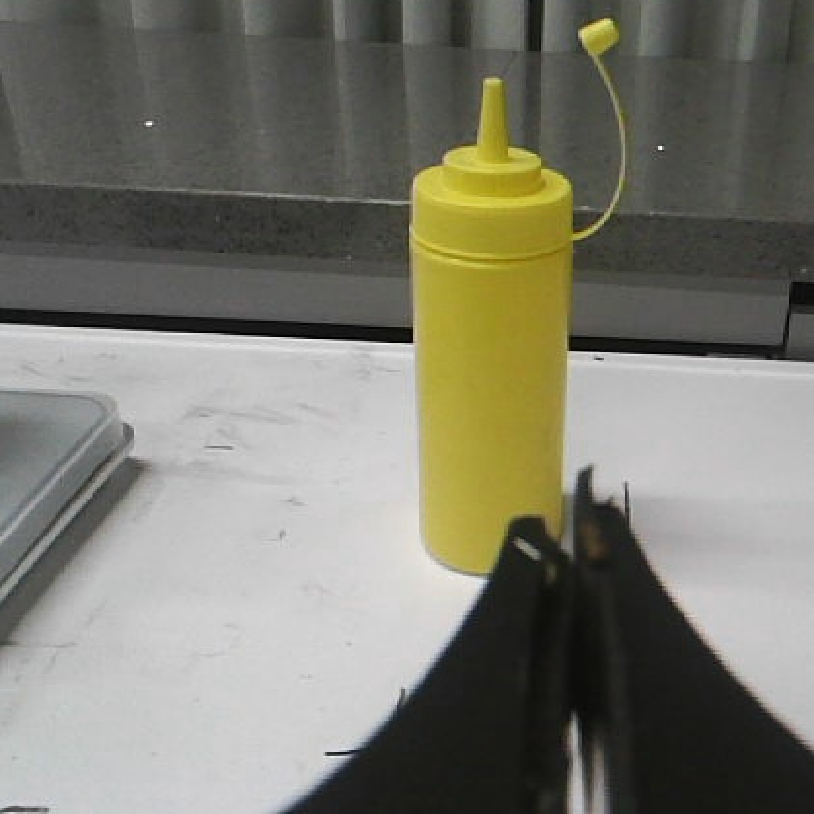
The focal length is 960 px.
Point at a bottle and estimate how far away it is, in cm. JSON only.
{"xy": [489, 219], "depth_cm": 33.8}
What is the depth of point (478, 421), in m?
0.37
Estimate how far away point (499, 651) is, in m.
0.08
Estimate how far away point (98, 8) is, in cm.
117.7
